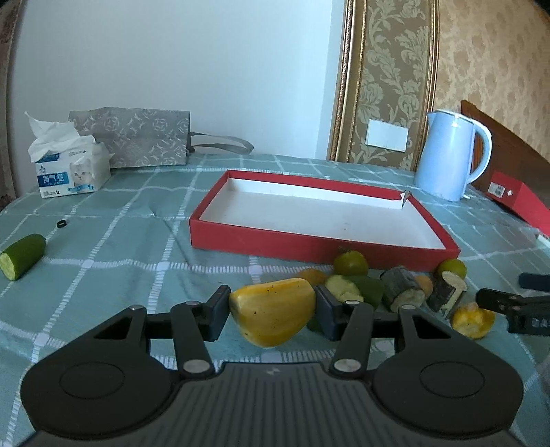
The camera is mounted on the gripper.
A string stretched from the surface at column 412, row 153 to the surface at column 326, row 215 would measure 69.8 cm.
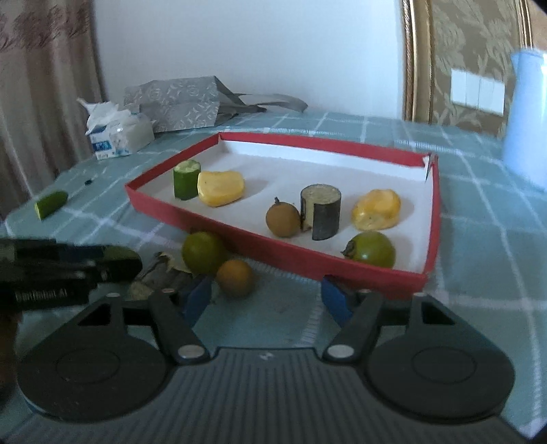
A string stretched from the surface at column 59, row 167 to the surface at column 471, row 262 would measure 133.1 cm.
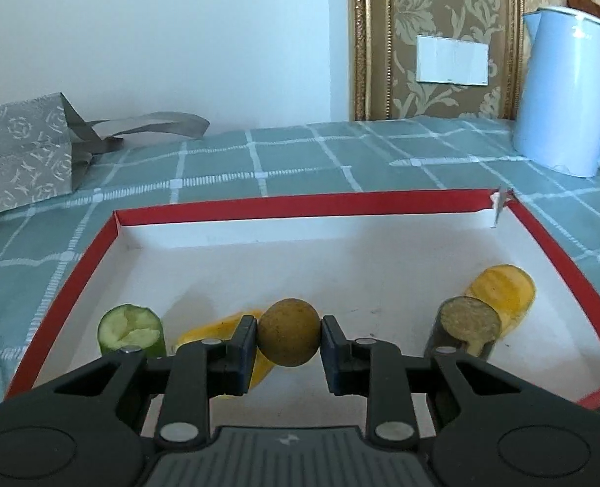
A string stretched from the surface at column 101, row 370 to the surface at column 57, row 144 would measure 37.5 cm.
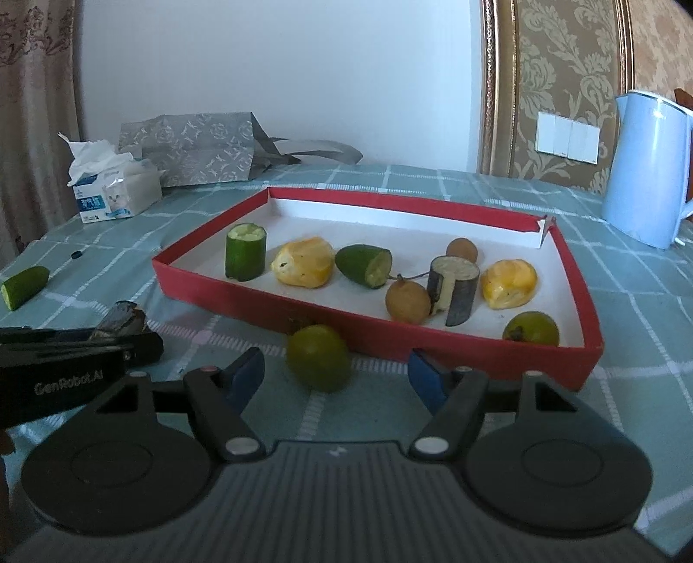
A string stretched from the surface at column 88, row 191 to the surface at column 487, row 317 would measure 56.2 cm.
